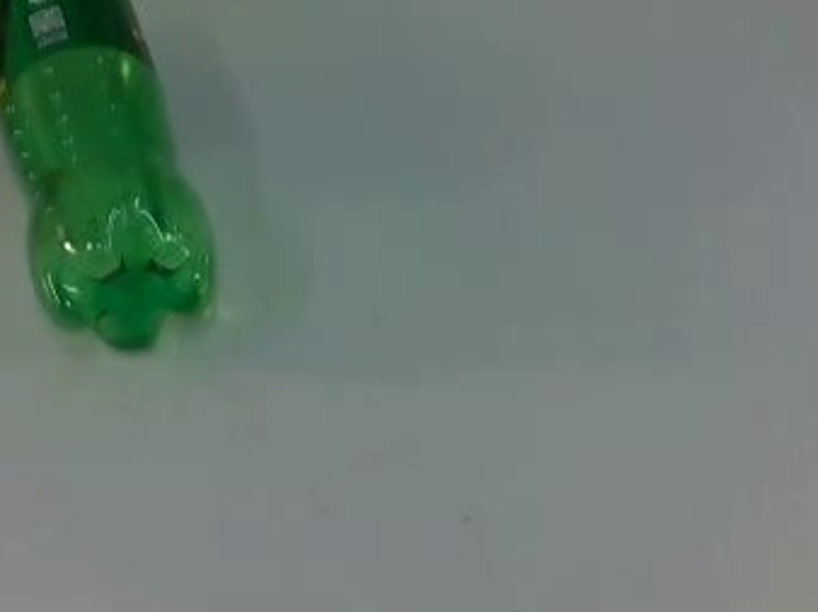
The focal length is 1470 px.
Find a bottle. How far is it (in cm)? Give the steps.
Location: (119, 243)
Endpoints: (5, 134), (159, 82)
Size in the image = sqrt((159 - 5)**2 + (134 - 82)**2) = 163 px
Actual size ~ 5.7 cm
Distance = focal length * actual size / size in the image = 1470 * 5.7 / 163 = 51.4 cm
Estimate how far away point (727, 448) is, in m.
0.475
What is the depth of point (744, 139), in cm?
56.9
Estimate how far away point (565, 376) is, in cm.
49.5
